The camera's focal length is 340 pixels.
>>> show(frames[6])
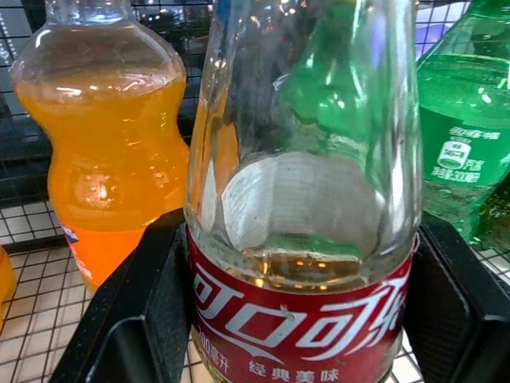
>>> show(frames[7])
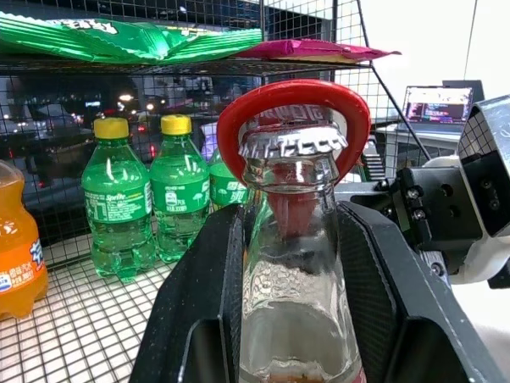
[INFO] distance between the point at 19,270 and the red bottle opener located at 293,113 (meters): 0.292
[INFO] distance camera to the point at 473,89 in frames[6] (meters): 0.150
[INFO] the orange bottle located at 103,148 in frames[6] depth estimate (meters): 0.120
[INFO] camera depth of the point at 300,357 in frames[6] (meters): 0.061
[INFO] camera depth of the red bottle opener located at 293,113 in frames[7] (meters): 0.092
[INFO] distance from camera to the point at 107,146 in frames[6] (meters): 0.120
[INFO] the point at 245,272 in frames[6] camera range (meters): 0.060
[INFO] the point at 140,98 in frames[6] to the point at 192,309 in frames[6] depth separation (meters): 0.041
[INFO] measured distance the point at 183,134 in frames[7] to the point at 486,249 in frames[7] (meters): 0.278
